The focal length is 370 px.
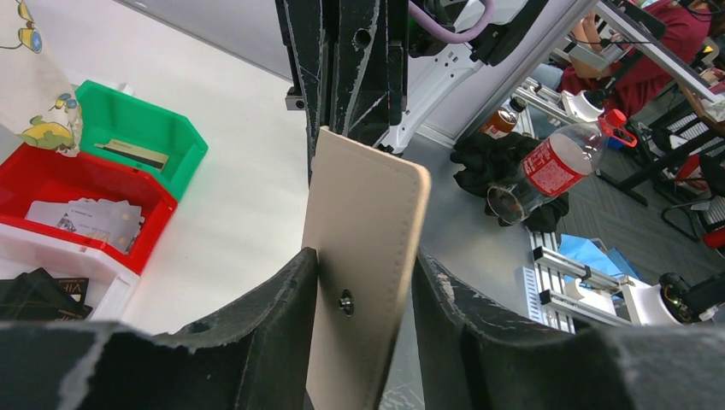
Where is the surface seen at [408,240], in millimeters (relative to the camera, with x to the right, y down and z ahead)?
(11, 9, 99)

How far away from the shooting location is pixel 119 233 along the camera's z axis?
0.496m

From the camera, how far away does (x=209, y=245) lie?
55.4 centimetres

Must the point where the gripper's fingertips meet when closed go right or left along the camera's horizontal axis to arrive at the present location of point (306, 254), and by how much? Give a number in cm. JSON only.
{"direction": "left", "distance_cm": 2.0}

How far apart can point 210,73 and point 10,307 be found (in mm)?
515

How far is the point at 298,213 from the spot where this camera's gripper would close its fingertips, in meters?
0.519

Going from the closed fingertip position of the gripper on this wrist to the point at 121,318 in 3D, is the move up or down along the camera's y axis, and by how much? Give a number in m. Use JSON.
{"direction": "down", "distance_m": 0.121}

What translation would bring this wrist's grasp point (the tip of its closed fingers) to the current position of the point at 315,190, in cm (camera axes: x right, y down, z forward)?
(-2.0, -2.5, 0.2)

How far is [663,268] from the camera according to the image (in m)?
2.830

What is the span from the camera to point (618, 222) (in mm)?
2933

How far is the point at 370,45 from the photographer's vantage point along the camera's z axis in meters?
0.180

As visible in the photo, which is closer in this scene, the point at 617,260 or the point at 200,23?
the point at 200,23

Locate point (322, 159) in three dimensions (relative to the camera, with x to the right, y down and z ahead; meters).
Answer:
(-0.018, -0.019, 0.146)

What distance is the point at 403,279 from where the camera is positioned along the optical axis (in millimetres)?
101

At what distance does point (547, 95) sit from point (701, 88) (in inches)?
24.23

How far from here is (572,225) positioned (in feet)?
8.541

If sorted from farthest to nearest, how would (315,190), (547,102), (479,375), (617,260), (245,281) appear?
(617,260), (547,102), (245,281), (315,190), (479,375)

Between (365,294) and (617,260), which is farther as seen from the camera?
(617,260)

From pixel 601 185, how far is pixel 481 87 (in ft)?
9.537

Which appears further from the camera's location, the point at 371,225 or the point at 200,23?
the point at 200,23

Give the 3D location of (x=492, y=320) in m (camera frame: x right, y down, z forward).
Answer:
(0.026, 0.024, 0.077)

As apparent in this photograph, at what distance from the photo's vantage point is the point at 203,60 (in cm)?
75.6

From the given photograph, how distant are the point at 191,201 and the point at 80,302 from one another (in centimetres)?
19.9

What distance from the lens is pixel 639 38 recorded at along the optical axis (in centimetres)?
83.3

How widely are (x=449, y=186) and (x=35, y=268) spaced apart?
2.440 feet

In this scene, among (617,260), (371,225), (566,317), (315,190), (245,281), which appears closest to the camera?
(371,225)

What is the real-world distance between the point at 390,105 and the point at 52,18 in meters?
0.768
